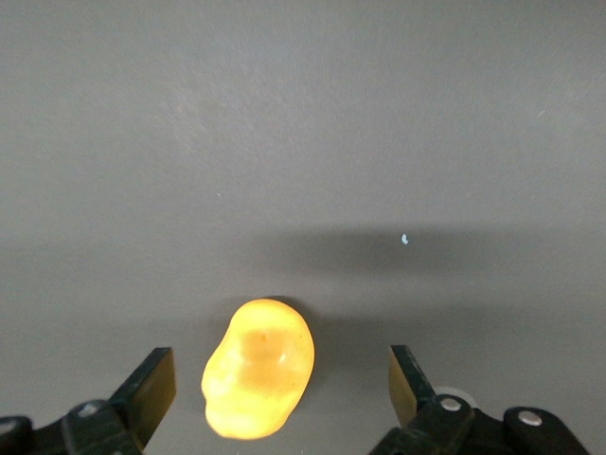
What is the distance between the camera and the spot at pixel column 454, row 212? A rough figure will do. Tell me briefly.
Approximately 25 centimetres.
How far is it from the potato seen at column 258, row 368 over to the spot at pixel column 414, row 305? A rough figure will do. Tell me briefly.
12 centimetres
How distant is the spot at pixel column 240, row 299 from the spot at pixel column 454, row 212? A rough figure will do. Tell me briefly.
Somewhere around 16 centimetres.
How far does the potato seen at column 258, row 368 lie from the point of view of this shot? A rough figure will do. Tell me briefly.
Approximately 22 centimetres.
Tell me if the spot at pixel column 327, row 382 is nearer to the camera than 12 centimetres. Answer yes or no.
no
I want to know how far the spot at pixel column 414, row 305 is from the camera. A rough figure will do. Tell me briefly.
26 centimetres.
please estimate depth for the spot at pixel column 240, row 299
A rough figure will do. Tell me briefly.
Around 26 centimetres.
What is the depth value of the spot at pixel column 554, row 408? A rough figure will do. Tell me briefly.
Roughly 27 centimetres from the viewpoint.
